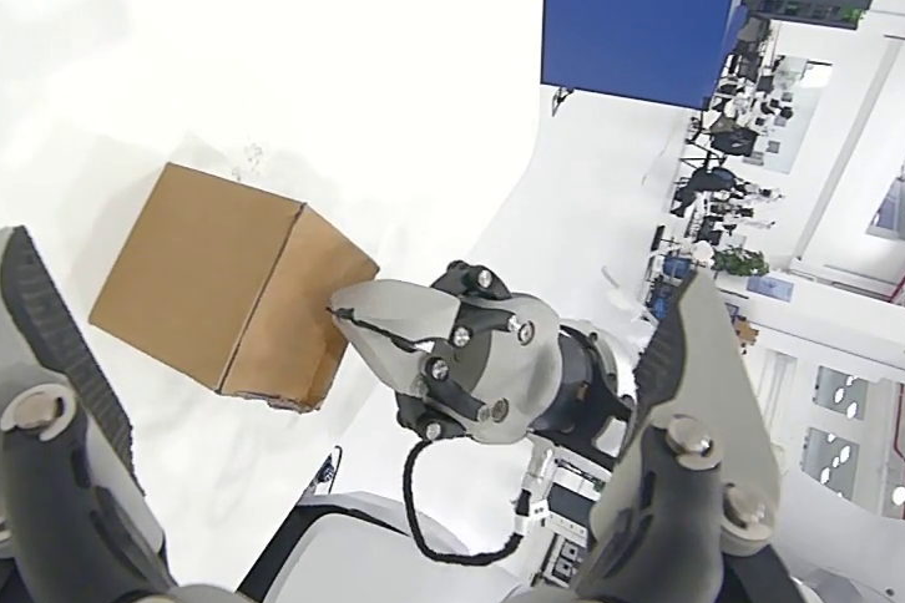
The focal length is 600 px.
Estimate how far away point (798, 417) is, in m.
6.42
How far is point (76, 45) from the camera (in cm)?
22.2
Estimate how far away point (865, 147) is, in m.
6.38
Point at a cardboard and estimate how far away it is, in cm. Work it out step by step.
Pixel: (222, 277)
Opposite edges: (194, 379), (285, 198)
Size in the image = √((285 − 194)² + (379 − 198)²) = 203 px
Actual size ≈ 7.8 cm
Depth = focal length × actual size / size in the image = 600 × 7.8 / 203 = 23.1 cm
